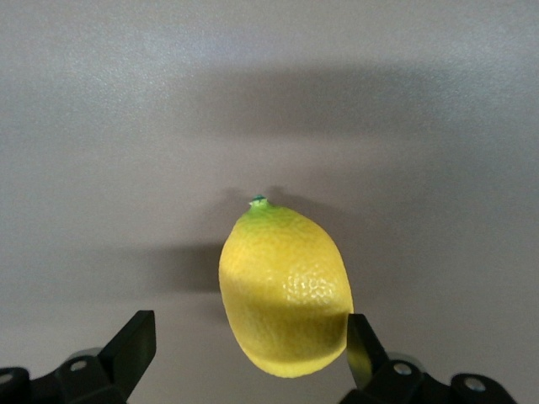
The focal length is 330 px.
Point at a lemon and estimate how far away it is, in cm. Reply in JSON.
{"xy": [283, 279], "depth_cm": 13.6}
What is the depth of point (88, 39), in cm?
14.9
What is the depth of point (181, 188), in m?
0.17
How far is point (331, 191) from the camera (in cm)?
17.9
